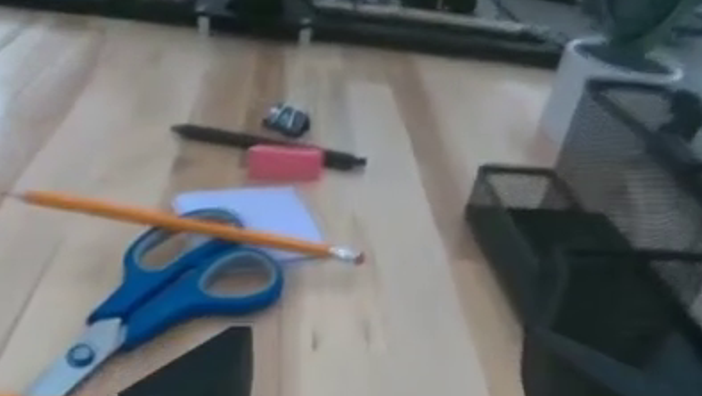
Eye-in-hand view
Operator: Camera distance of point <613, 198>? Tell me briefly.
Robot: Roughly 0.338m.
Operator: Quick one: depth of point <81, 40>? Tell me briefly.
Robot: Roughly 0.555m from the viewpoint.
Operator: What's the straight distance from point <508, 250> over to point <284, 159>? Tell me briefly.
Robot: Somewhere around 0.159m.
Operator: I want to know how far point <284, 159> is from the camera. Tell me briefly.
Robot: Somewhere near 0.392m.
Operator: Under 0.69m from the camera, point <351, 257>?
Robot: yep
Operator: Please tell me the depth of point <613, 261> as seen from the camera. Tell me briefly.
Robot: 0.293m.
Operator: what depth is point <508, 250> at
Answer in a sentence.
Robot: Point <508, 250> sits about 0.324m away.
Operator: How far does the camera sit from point <674, 229>? Tell me briefly.
Robot: Close to 0.304m.
